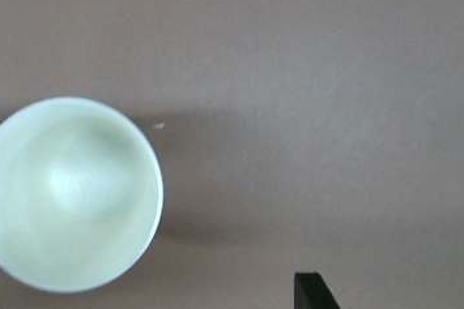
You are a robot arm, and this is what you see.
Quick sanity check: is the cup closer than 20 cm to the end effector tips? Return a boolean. true
